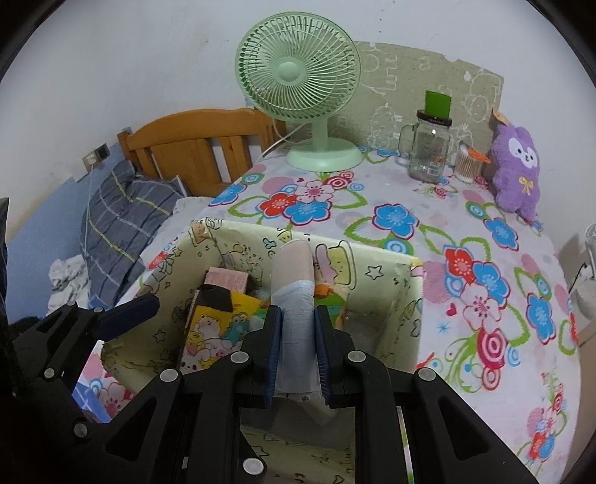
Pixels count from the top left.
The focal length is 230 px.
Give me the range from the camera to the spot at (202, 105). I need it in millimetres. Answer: 610 mm.
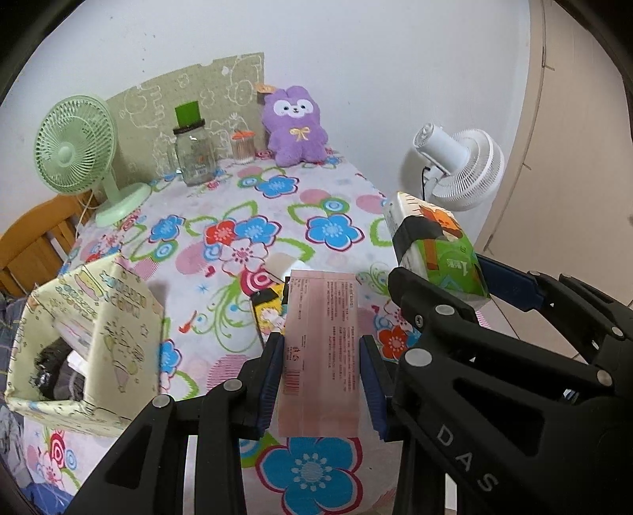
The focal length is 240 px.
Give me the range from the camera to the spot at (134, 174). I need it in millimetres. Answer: 492 mm.
